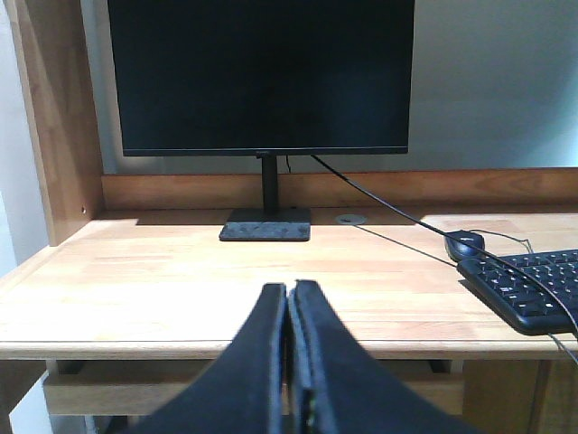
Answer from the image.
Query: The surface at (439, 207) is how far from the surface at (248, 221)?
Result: I'd say 42.6cm.
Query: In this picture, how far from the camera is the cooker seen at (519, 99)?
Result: I don't see the cooker anywhere in the frame.
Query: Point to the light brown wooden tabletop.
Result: (163, 281)
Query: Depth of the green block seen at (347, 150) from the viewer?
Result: This image doesn't seem to have a green block in it.
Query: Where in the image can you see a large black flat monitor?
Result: (263, 72)
